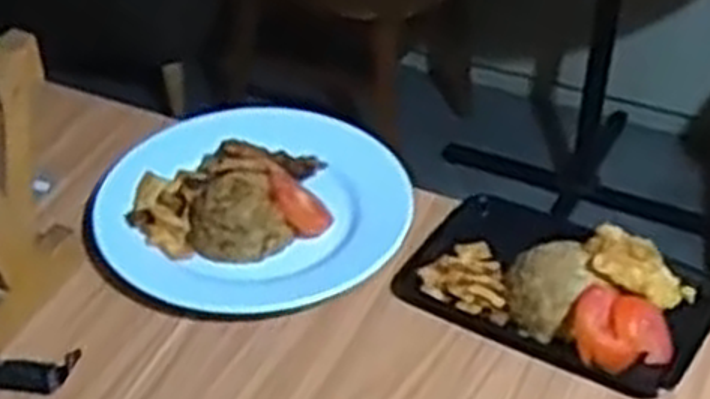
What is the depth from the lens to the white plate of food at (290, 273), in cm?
94.1
